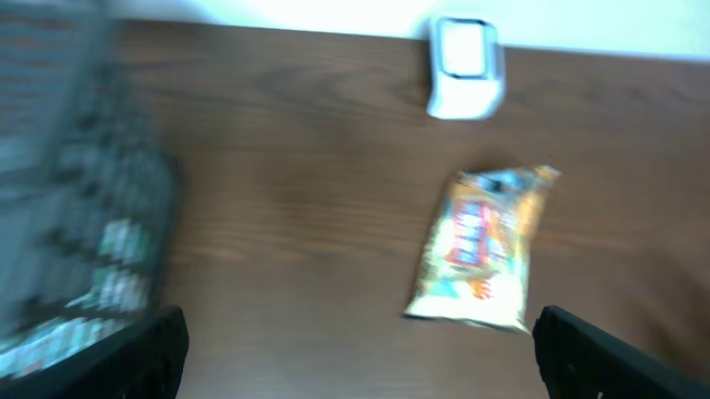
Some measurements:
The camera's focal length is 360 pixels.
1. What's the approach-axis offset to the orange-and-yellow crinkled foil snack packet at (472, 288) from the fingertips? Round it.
About 10 inches, forward only.
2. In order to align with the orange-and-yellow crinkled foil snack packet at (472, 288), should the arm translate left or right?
Pretty sure it's right.
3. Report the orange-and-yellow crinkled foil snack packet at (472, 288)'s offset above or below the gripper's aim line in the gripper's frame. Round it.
Move 8 inches down.
